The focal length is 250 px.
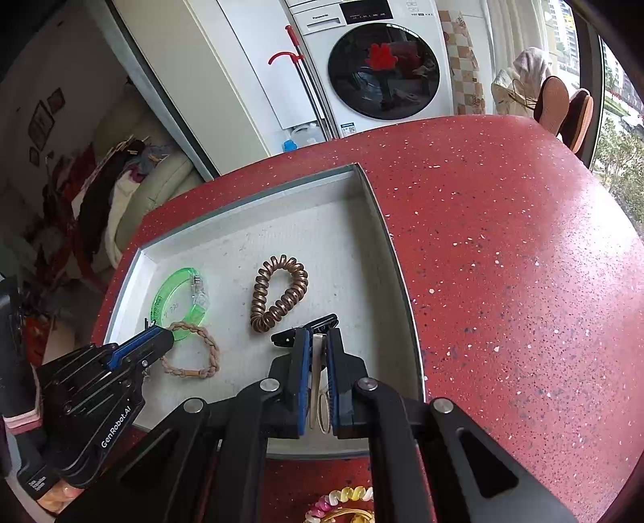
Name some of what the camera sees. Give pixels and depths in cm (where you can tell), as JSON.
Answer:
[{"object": "brown coil tie", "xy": [280, 294]}, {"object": "red counter", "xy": [503, 241], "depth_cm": 15.0}]

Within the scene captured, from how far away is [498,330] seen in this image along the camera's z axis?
121 millimetres

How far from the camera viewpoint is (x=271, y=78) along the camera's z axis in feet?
2.802

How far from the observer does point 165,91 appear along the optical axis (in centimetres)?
62.1

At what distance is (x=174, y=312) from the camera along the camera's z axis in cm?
21.8

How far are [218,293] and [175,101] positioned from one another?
94.1cm

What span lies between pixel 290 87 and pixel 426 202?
108.3 centimetres

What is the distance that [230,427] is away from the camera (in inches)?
2.17

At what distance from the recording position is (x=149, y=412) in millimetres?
162

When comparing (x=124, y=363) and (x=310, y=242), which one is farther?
(x=310, y=242)

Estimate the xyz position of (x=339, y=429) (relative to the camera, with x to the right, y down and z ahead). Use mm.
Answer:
(7, 45, 62)

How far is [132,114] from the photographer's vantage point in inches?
35.47

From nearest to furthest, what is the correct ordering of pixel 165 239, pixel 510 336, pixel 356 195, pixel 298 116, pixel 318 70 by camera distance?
1. pixel 510 336
2. pixel 356 195
3. pixel 165 239
4. pixel 318 70
5. pixel 298 116

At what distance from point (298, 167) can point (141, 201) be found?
0.764m

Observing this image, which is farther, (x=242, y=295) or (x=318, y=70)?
(x=318, y=70)

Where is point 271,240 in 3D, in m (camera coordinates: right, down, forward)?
(-0.040, -0.032, 0.226)

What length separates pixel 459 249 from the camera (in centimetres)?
16.1

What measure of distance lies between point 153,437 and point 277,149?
3.737 feet
